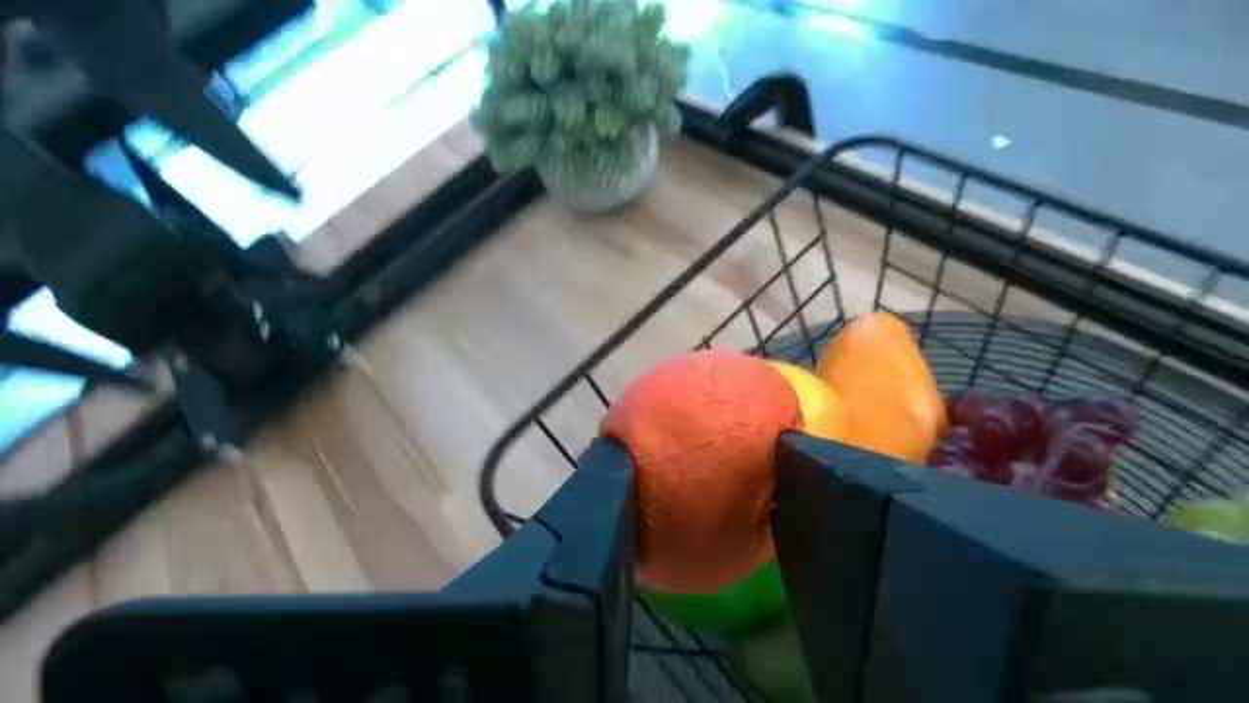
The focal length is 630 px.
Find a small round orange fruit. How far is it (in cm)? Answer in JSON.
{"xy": [699, 416], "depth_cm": 9.6}
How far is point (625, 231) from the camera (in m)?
0.478
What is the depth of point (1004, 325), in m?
0.339
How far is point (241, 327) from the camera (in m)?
0.438
